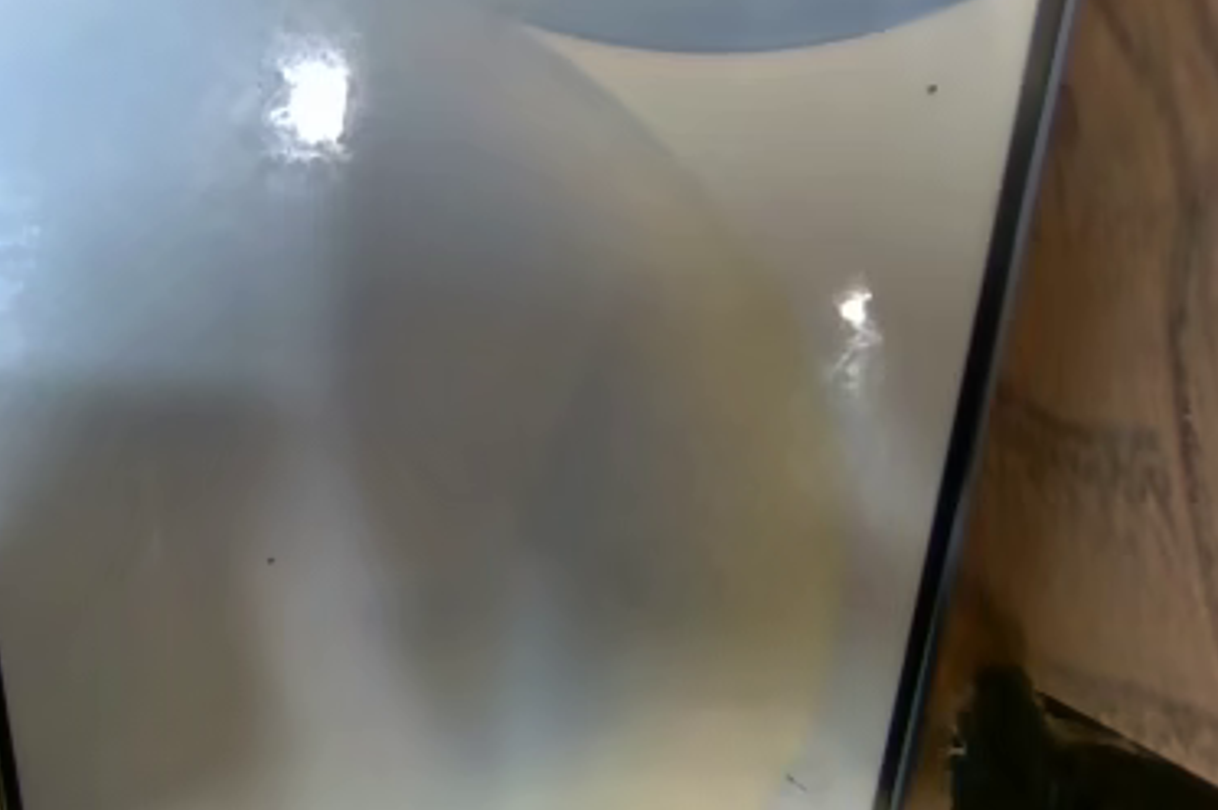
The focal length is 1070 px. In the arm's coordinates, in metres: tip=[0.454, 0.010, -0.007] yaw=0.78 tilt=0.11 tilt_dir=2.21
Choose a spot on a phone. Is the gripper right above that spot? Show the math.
Phone: pixel (471, 102)
Spot straight below the gripper: (460, 736)
Offset right in the picture ≈ 0.000 m
Offset up in the picture ≈ 0.056 m
Picture right, in the arm's axes = (cos(yaw), sin(yaw)) = (cos(0.78), sin(0.78)) = (0.711, 0.703)
Picture up, in the arm's axes = (-sin(yaw), cos(yaw)) = (-0.703, 0.711)
Move = offset right · picture right + offset up · picture up = 0.000 · (0.711, 0.703) + 0.056 · (-0.703, 0.711) = (-0.039, 0.040) m
Goal = tip + move = (0.454, 0.010) + (-0.039, 0.040) = (0.415, 0.050) m
Length of the move = √((-0.039)² + 0.040²) = 0.056 m
Lined up (within 0.02 m)? 0.056 ≥ 0.02, so no
